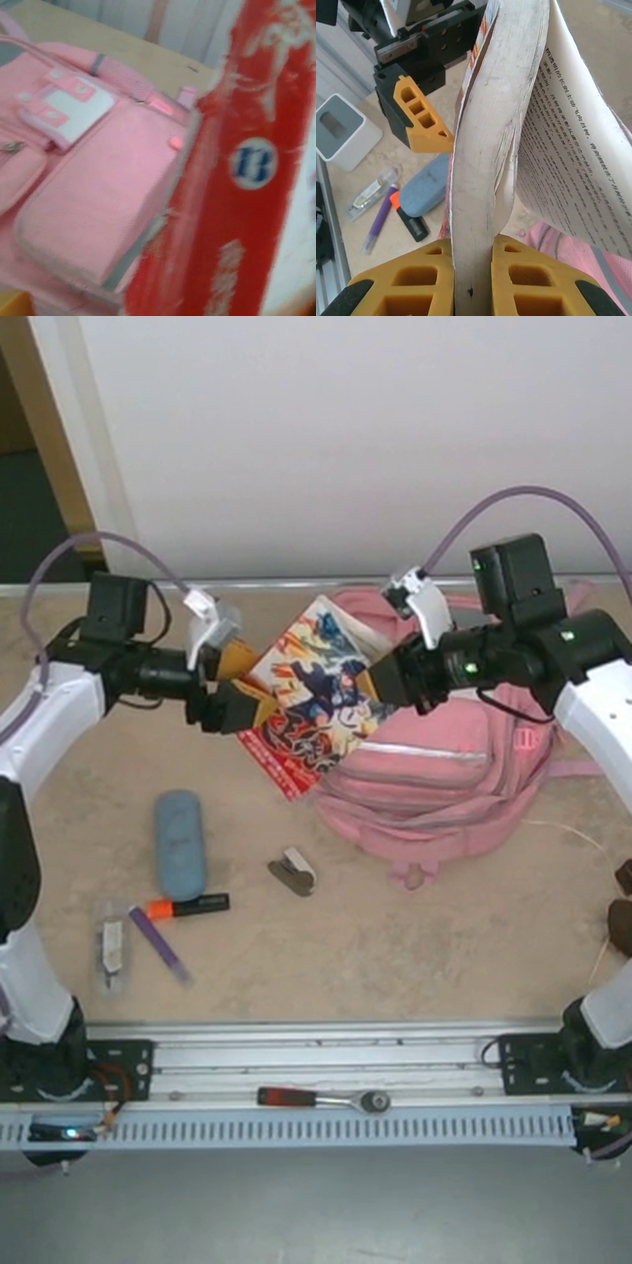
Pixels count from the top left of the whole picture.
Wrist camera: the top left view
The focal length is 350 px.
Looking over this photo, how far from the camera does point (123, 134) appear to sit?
364mm

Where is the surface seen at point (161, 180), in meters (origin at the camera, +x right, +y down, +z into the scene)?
(0.004, 0.022, 0.338)

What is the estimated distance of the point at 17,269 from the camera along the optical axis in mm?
252

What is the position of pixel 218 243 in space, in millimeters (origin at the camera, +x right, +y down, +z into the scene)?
(13, 18, 71)

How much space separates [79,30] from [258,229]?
0.65 metres

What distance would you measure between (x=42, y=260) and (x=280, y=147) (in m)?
0.22

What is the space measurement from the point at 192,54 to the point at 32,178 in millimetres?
538

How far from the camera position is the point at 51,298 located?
24.5 cm

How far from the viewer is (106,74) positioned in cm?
47.7

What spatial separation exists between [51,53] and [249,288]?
17.61 inches

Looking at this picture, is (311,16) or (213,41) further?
(213,41)

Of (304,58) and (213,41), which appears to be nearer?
(304,58)

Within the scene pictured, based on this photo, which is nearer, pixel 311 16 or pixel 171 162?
pixel 311 16

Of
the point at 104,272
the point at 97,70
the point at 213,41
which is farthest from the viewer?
the point at 213,41

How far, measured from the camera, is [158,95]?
1.569 ft

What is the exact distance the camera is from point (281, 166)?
66mm

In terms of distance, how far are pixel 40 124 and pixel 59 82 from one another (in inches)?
3.10

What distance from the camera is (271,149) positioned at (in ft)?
0.22

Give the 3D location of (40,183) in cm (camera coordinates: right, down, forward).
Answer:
(-10.0, 2.2, 30.3)

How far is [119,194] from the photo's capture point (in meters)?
0.31

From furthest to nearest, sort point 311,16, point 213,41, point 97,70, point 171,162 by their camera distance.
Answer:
1. point 213,41
2. point 97,70
3. point 171,162
4. point 311,16

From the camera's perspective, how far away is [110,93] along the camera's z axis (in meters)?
0.43

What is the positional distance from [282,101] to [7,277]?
242 millimetres
